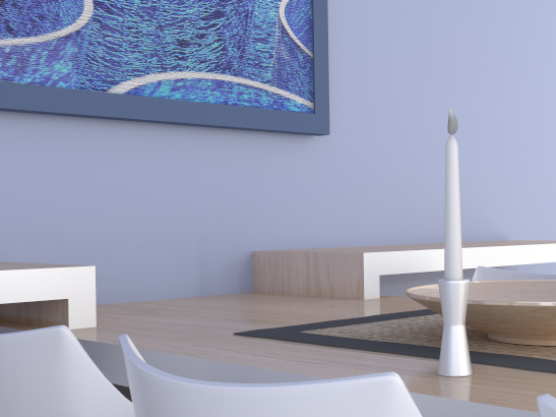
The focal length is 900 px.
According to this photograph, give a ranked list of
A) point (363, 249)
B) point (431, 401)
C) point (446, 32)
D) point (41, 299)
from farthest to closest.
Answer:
point (446, 32)
point (363, 249)
point (41, 299)
point (431, 401)

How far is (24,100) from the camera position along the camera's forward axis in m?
2.17

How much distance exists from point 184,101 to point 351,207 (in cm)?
75

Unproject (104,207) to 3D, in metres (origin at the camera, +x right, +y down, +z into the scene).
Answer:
(-0.45, 0.00, 2.38)

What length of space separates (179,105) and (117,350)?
1.04 meters

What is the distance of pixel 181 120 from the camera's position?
2.45m

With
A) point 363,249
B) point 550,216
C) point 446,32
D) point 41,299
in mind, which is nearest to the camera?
point 41,299

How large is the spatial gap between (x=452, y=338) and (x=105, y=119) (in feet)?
4.82

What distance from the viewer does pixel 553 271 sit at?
3722 millimetres

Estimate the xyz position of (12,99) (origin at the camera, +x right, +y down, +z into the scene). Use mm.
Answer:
(-609, -251, 2153)

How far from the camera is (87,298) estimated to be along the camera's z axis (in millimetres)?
1828

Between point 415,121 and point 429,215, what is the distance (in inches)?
13.3

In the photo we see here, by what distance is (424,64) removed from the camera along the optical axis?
10.5 ft

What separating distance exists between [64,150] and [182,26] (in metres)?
0.46

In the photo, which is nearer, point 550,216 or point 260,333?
point 260,333

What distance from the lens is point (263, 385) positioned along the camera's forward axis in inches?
31.4

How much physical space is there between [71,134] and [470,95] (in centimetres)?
165

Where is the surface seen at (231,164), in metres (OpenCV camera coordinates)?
(-0.13, -0.13, 2.64)

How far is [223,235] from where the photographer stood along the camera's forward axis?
2.62 meters

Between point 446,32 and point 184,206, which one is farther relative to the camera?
point 446,32

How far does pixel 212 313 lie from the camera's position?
6.73 feet

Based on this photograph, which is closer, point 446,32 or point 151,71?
point 151,71

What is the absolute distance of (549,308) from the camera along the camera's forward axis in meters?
1.24
